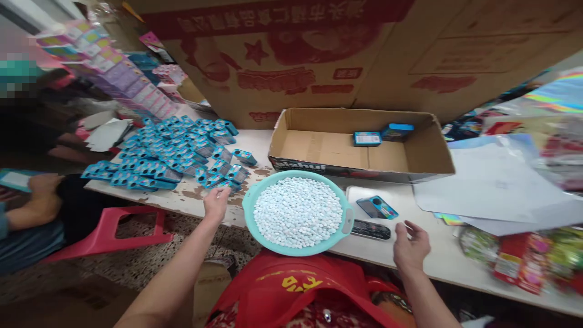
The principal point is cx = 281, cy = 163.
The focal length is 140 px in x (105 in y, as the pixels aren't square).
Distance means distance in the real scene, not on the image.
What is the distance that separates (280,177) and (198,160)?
1.248 feet

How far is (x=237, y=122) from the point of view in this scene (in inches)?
26.43

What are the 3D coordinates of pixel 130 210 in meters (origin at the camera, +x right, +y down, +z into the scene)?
(-0.929, 0.384, 0.887)

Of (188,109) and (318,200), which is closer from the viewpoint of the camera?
(318,200)

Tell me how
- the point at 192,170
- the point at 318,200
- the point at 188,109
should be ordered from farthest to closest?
the point at 188,109, the point at 192,170, the point at 318,200

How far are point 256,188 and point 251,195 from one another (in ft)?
0.116

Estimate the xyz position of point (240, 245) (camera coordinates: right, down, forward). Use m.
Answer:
(-0.287, 0.789, 1.037)

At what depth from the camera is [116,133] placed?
3.100ft

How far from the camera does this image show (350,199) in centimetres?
49.6

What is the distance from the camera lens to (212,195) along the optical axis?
0.391 metres

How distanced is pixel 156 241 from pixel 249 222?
112.9cm

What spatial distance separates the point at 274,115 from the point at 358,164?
0.446 metres

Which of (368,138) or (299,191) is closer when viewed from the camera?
(299,191)

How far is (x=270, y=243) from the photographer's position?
0.395m

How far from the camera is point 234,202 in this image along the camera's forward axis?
0.567 m

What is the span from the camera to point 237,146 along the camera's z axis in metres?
0.689

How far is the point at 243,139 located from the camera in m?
0.716

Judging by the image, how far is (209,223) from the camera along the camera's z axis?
0.347 meters

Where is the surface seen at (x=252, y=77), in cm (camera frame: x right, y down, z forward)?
(-8.8, -35.2, 44.6)

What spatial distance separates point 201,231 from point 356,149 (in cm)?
65.5

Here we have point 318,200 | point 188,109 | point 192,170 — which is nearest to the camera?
point 318,200

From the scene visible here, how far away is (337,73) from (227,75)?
1.060ft

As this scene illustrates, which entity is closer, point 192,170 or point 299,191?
point 299,191
